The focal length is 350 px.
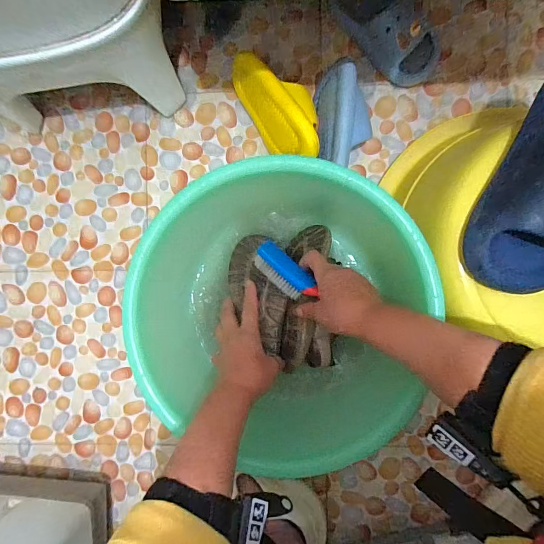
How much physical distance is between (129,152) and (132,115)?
63mm

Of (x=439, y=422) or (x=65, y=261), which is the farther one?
(x=65, y=261)

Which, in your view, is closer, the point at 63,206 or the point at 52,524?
the point at 52,524

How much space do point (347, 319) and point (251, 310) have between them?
0.14 metres

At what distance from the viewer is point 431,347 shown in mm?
324

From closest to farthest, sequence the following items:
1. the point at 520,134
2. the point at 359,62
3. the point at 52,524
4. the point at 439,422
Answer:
the point at 439,422 < the point at 520,134 < the point at 52,524 < the point at 359,62

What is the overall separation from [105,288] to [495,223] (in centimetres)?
57.9

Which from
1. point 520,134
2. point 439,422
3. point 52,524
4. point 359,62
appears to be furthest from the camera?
point 359,62

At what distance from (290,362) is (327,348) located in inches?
2.41

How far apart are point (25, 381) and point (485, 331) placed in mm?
712

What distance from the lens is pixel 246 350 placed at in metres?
0.43

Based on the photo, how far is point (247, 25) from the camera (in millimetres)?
584

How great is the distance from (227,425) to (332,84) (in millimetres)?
474

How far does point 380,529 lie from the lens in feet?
1.89

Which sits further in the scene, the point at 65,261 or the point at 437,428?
the point at 65,261

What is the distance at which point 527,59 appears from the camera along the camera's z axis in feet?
1.83

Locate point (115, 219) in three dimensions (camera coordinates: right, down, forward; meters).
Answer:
(-0.271, -0.090, 0.605)

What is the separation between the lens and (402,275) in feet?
1.53

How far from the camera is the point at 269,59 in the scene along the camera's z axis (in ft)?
1.93

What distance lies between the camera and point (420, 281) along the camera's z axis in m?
0.43

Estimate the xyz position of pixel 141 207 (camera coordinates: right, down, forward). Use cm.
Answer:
(-22.4, -11.1, 60.1)

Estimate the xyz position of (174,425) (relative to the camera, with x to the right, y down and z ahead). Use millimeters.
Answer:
(-127, 200, 455)

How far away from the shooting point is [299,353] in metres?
0.50
